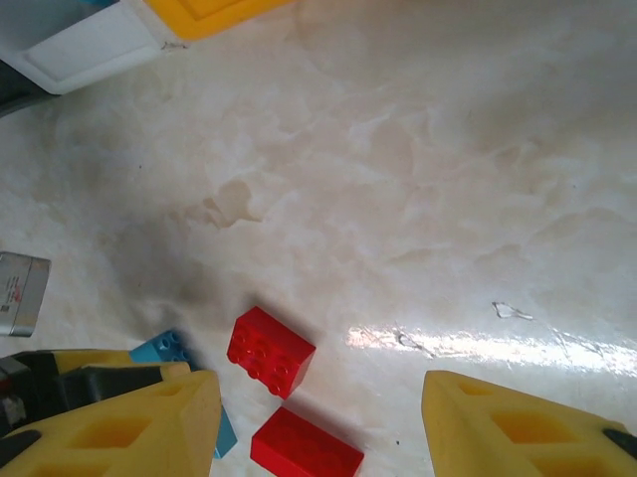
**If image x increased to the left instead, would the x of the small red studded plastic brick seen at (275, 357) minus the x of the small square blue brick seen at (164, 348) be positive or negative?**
negative

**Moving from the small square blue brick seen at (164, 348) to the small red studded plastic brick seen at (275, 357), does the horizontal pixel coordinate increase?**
yes

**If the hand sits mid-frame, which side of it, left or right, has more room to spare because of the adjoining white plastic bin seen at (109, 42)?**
right

